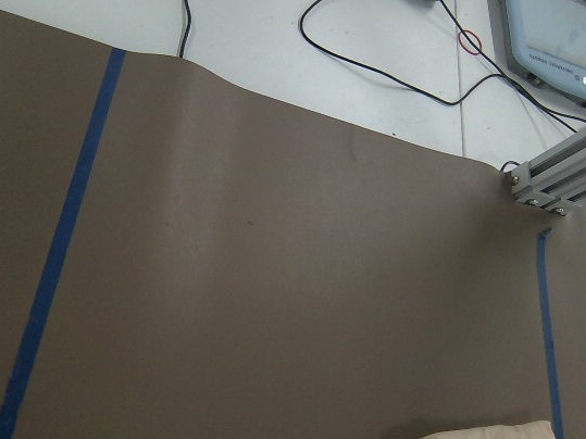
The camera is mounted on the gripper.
[request] With point (338, 428) as zero, what's the depth of point (558, 354)? Tell me briefly.
[reply] Subtracting the depth of point (338, 428) from that of point (558, 354) gives 98 mm.
[request] which of point (319, 76) and point (282, 184) does the camera see from farther away
Tell me briefly.
[reply] Given point (319, 76) and point (282, 184), the farther one from the lens is point (319, 76).
[request] What is the distance between the camera and point (219, 368)? Tell me briefly.
[reply] The estimated depth of point (219, 368) from the camera is 324 mm.
[request] Does point (562, 336) lie farther from the camera than point (136, 142)?
[reply] yes
[request] Let me check the distance from point (558, 354) to point (136, 142). Tell me briefly.
[reply] The segment joining point (558, 354) and point (136, 142) has a length of 389 mm.
